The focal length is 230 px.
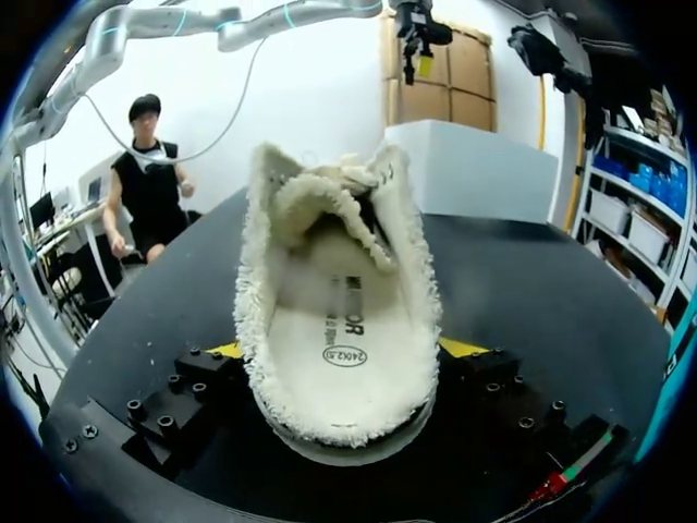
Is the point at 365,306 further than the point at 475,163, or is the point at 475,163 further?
the point at 475,163

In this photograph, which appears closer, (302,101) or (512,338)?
(512,338)

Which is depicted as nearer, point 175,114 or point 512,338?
point 512,338

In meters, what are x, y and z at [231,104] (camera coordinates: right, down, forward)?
(-0.794, -1.053, 1.164)

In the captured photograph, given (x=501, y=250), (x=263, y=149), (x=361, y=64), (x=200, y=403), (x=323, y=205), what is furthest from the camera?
(x=361, y=64)

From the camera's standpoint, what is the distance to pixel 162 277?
0.177 meters

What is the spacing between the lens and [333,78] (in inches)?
44.30

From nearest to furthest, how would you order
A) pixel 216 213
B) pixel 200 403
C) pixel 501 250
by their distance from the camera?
pixel 200 403, pixel 501 250, pixel 216 213

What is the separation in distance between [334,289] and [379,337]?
1.56 inches

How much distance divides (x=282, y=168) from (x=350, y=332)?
0.092 m

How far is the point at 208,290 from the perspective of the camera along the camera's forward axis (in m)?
0.163

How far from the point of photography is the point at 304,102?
1201 mm

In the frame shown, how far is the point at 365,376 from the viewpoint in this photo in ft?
0.252

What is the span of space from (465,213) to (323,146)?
1252 mm

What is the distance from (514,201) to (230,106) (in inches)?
65.98

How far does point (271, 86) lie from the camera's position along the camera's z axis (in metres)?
1.125

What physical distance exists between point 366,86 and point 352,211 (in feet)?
4.876

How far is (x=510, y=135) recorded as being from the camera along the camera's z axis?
3.624 ft

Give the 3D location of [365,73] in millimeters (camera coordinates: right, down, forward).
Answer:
(109, -1166, 1109)

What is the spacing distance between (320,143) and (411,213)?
1438 millimetres

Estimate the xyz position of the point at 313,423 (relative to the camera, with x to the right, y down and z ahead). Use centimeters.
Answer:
(-1.0, 4.7, 5.3)

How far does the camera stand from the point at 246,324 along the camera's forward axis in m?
0.075

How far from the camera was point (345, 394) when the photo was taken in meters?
0.069
